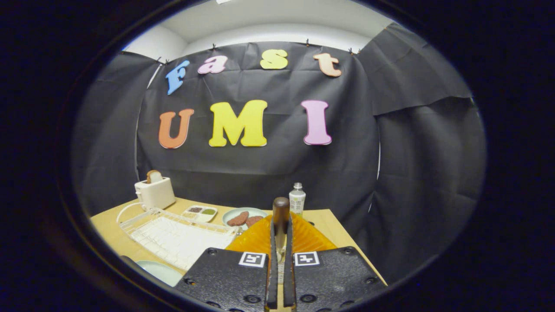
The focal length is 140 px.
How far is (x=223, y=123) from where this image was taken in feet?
2.490

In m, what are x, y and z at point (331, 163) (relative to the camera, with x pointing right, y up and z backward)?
(0.293, -0.026, -0.791)

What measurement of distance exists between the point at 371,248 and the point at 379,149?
0.776 meters

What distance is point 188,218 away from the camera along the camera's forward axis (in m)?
0.461

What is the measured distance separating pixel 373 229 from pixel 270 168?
2.701ft

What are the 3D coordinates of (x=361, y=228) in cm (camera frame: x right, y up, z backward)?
(58.5, -57.7, -77.4)

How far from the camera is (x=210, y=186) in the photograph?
0.767 meters

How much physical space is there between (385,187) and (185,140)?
129.1cm

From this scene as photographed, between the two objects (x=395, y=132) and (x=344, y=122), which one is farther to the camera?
(x=344, y=122)

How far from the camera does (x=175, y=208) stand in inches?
21.09

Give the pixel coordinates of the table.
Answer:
(108,233)

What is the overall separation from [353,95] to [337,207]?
858 millimetres

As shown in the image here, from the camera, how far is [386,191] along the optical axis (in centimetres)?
63.6

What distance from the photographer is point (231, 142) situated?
0.770 m

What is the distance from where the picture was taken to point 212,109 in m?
0.748

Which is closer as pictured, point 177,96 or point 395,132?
point 395,132

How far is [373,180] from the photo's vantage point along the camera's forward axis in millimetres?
752
